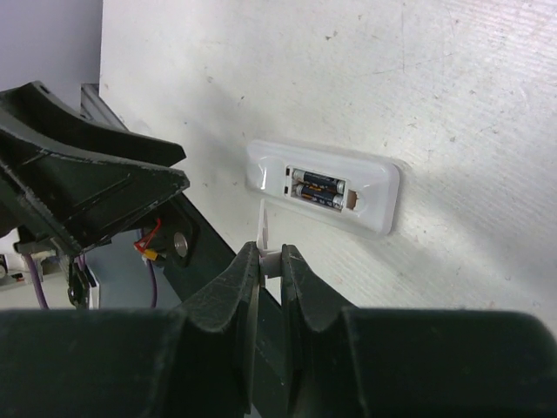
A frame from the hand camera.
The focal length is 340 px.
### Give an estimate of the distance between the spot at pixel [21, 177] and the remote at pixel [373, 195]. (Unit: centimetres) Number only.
20.2

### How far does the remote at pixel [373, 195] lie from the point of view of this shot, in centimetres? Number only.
20.3

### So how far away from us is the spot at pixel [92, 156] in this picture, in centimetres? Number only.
20.5

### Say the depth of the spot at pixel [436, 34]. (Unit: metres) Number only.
0.181

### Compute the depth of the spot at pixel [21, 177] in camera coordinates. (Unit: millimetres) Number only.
191

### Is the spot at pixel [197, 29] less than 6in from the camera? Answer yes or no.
no

